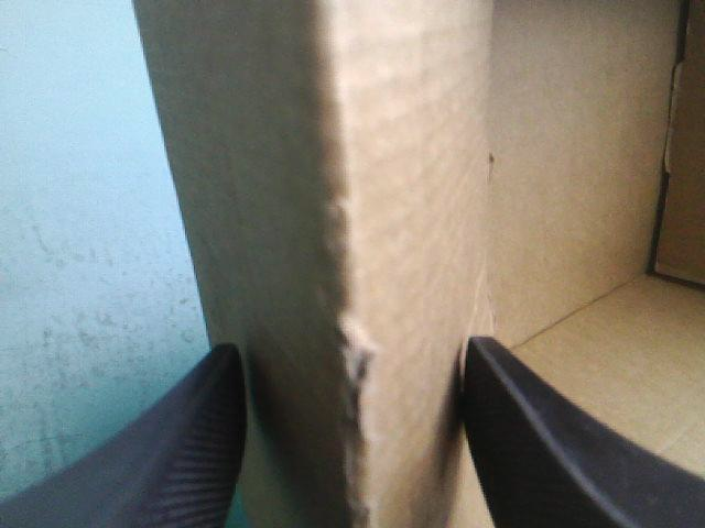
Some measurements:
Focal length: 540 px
How distant is the surface at (600, 439) from the surface at (148, 175)? Give it in cm. Digits only. Answer: 38.2
Please report the distance between the lens and the surface at (35, 19). Give it in cm. Digits only. Answer: 42.2
How far is the surface at (600, 439) from me, looking through this camera? Give it in cm. Digits only. Answer: 7.8
